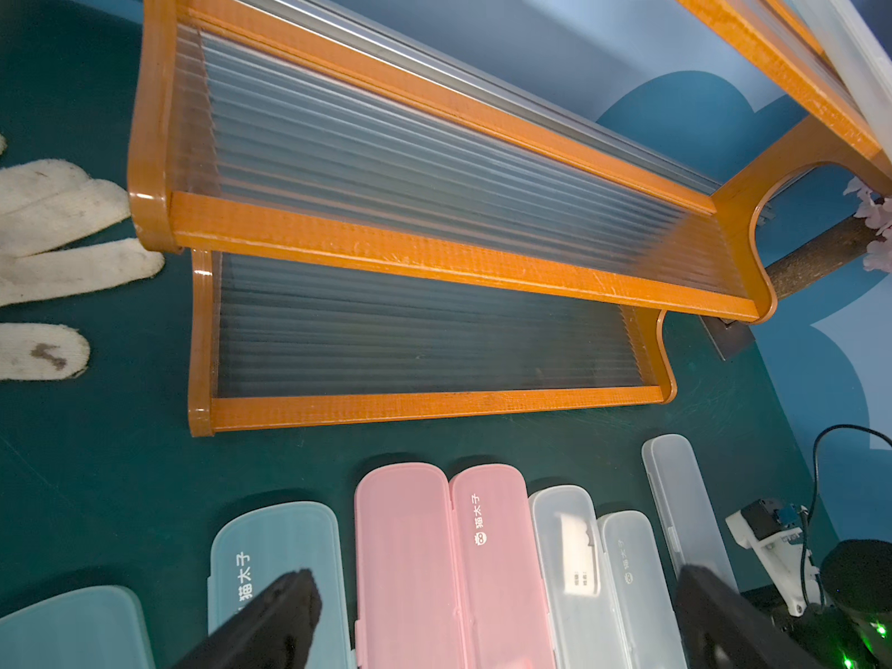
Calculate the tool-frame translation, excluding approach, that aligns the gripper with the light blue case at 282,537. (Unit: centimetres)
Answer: The sideways and vertical offset from the gripper's axis to the light blue case at 282,537 is 14.1 cm to the left and 12.0 cm down.
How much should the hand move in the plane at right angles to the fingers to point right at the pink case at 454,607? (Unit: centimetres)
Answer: The planar move that aligns the end effector with the pink case at 454,607 is 3.3 cm to the left and 19.6 cm down.
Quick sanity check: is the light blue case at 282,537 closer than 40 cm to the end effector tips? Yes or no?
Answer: yes
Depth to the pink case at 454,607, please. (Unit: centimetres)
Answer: Along the camera's viewing axis, the pink case at 454,607 is 28.3 cm out.
